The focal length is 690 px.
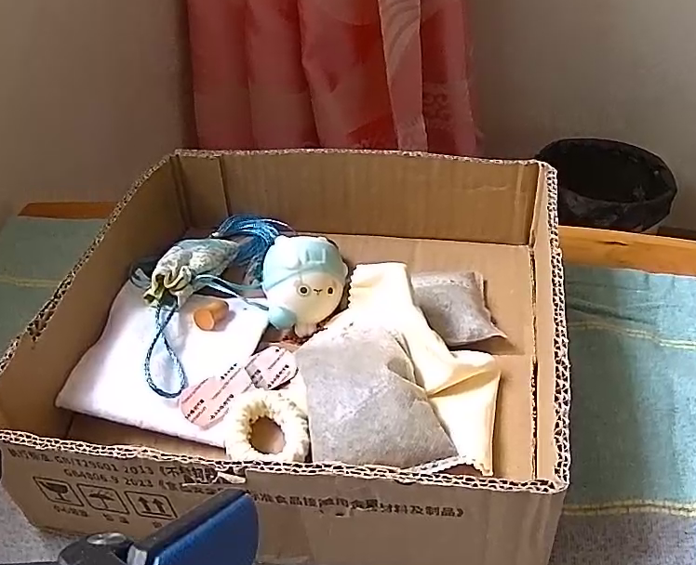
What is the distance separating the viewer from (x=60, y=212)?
537 mm

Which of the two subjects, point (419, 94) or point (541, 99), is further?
point (541, 99)

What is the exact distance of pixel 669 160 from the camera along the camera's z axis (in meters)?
1.213

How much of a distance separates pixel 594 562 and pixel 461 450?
0.262 feet

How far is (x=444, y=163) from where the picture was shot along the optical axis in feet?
1.382

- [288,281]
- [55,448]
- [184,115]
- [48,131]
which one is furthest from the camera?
[184,115]

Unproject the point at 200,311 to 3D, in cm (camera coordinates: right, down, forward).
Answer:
(-8.2, 1.5, 38.0)

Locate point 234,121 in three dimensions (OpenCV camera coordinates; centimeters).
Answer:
(-15.1, -20.9, 87.9)

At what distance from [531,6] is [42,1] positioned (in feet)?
2.749

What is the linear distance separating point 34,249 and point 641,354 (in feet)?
1.436

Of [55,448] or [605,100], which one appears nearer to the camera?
[55,448]

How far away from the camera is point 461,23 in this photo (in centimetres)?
94.4

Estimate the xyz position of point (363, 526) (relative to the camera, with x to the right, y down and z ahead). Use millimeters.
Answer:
(4, 91, 250)

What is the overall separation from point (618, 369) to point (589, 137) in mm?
953

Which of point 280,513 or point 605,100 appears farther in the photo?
point 605,100

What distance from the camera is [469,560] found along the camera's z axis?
25.6 centimetres

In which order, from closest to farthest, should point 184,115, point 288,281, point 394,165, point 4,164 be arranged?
1. point 288,281
2. point 394,165
3. point 4,164
4. point 184,115

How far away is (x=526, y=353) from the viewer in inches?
14.17

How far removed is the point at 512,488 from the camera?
0.733 feet

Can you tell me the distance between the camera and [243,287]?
0.398 m

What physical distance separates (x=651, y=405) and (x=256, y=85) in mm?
660

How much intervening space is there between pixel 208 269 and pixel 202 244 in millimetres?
22

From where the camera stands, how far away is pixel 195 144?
930 mm
